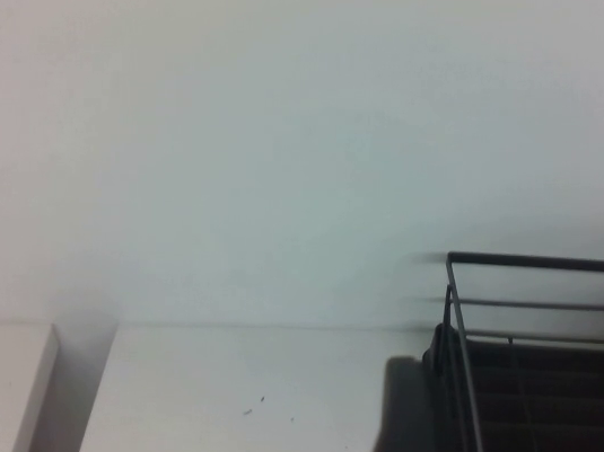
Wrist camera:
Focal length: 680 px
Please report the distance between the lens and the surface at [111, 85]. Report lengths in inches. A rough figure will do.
About 20 inches.
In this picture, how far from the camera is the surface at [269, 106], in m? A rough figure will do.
The depth is 0.52 meters.
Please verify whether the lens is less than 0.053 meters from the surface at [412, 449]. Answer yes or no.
No.
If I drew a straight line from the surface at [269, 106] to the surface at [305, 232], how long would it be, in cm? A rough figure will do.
Somewhere around 13 centimeters.
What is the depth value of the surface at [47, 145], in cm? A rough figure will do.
55 centimeters, roughly.
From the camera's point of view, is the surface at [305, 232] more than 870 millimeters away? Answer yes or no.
No.
